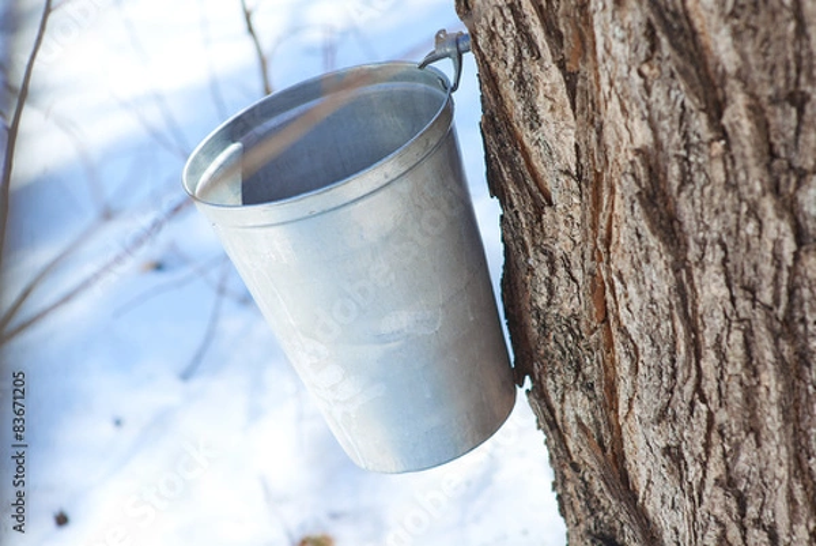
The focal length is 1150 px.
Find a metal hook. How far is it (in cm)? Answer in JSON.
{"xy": [449, 52], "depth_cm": 105.6}
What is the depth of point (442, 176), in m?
1.057
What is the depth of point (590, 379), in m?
1.060
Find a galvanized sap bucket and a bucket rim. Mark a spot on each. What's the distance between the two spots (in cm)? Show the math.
Galvanized sap bucket: pixel (363, 259), depth ~ 103.3 cm
Bucket rim: pixel (336, 187), depth ~ 98.2 cm
Difference in the image plane ~ 6.5 cm
Depth difference = 103.3 - 98.2 = 5.1 cm
Distance = sqrt(difference in the image plane**2 + depth difference**2) = sqrt(6.5**2 + 5.1**2) = 8.3 cm
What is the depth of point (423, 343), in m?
1.101
